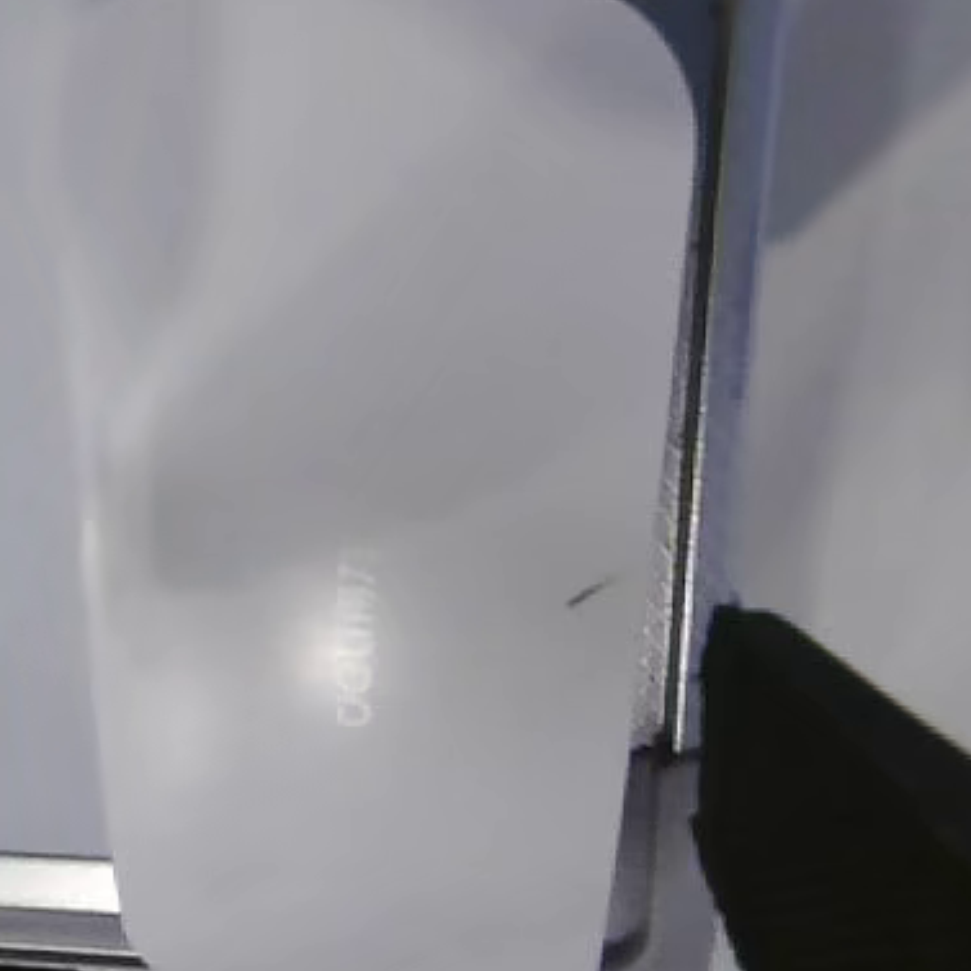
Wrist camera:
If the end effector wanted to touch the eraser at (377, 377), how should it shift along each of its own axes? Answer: 0.5 centimetres right / 2.7 centimetres up / 1.6 centimetres forward
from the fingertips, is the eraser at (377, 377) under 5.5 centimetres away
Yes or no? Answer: Yes
